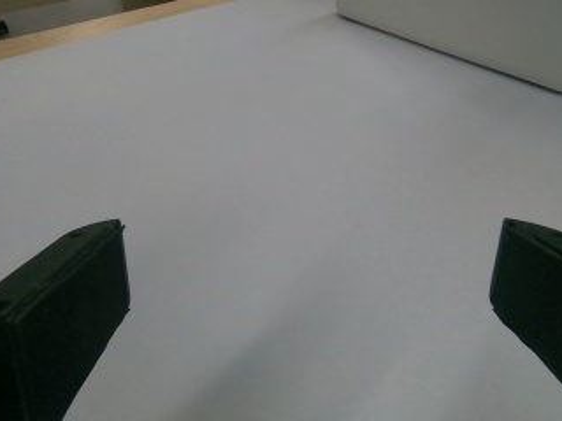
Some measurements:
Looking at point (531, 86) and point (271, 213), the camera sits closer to point (271, 213).
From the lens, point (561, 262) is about seven centimetres away.
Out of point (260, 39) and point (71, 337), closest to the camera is point (71, 337).
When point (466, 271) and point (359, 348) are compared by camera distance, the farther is point (466, 271).
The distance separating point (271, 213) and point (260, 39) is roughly twenty-four centimetres.
